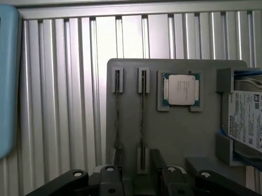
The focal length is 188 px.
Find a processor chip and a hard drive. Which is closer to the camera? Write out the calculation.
Processor chip: pixel (182, 90), depth ≈ 26.2 cm
Hard drive: pixel (253, 120), depth ≈ 20.2 cm
Depths: 20.2 < 26.2
Answer: hard drive
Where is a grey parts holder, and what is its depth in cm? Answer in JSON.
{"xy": [161, 129], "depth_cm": 27.5}
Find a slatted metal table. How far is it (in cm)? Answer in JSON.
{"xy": [74, 100], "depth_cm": 28.6}
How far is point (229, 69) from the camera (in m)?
0.239
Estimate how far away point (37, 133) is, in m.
0.285
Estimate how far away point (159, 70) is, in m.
0.267
